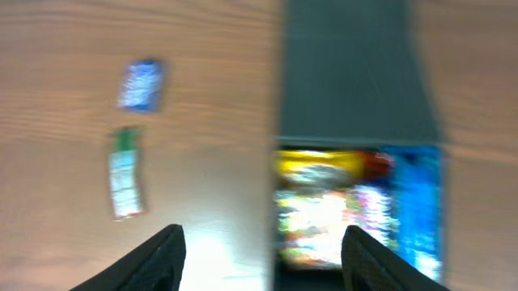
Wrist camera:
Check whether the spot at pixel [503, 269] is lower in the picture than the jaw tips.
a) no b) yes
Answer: b
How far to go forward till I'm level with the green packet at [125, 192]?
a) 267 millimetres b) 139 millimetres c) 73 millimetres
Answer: a
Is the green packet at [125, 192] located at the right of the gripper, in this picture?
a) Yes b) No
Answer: b
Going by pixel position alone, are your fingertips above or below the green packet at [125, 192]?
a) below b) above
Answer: a
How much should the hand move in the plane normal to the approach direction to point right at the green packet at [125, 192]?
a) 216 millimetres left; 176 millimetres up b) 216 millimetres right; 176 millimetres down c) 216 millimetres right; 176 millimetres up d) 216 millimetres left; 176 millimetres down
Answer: d
